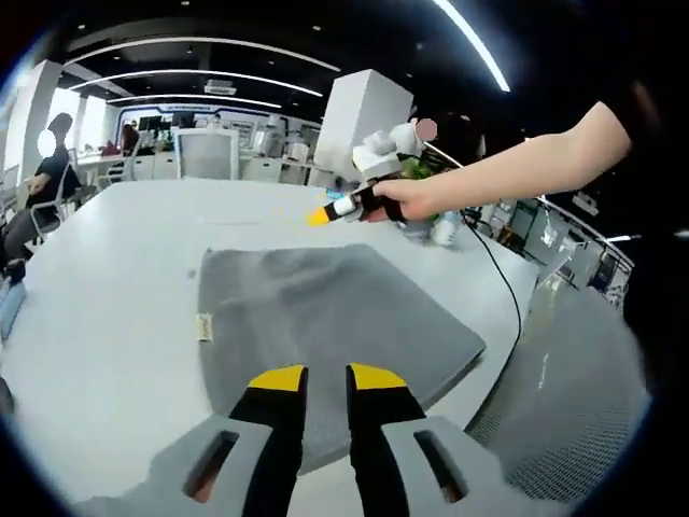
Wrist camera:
What's the depth to pixel (252, 394)? Reply in plain English.
Answer:
Approximately 7.3cm.
Looking at this photo, what's the depth of the grey towel at (334, 312)? Reply in plain English.
Answer:
Estimated at 29.8cm.
Which is the more faraway one, pixel (213, 413) or pixel (255, 228)? Reply in plain English.
Answer:
Pixel (255, 228).
Okay, how far behind pixel (487, 285) does pixel (459, 243) sit? Reply in plain English.
Answer:
That's about 36.9cm.
Is it the case that pixel (424, 322) is closer to the camera than pixel (349, 170)? Yes or no?
Answer:
yes
